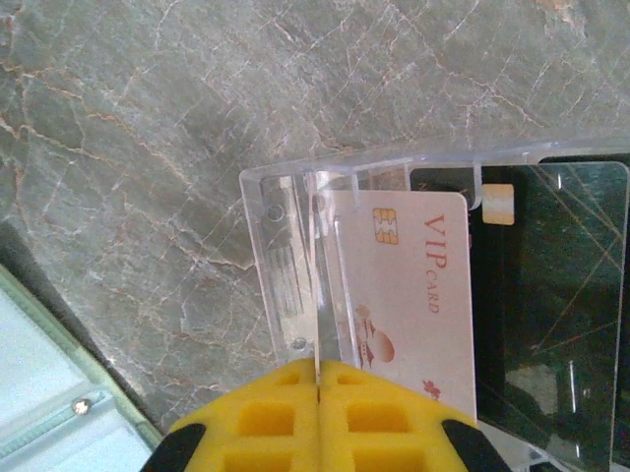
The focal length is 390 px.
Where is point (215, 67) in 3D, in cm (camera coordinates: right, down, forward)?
(-3.9, -6.2, 14.3)

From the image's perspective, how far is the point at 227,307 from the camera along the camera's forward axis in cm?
16.5

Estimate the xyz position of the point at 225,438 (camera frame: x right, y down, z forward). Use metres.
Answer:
(-0.015, 0.033, 0.060)

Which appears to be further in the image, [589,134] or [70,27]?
[589,134]

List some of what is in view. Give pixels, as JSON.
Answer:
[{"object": "pale pinkish VIP card", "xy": [404, 295]}, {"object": "clear plastic stand", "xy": [281, 246]}]

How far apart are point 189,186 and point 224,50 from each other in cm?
5.3

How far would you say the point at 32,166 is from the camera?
0.136m

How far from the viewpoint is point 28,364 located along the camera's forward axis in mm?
144

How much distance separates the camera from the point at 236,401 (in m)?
0.071

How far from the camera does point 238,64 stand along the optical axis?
14.4 centimetres

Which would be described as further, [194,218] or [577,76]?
[577,76]

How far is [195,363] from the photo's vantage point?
0.550 feet

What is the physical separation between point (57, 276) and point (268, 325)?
0.085 metres

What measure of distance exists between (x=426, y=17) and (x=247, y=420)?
0.160 m

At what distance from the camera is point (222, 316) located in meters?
0.165

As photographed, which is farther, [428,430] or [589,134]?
[589,134]

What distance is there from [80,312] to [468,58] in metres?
0.191

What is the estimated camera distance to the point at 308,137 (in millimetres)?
156
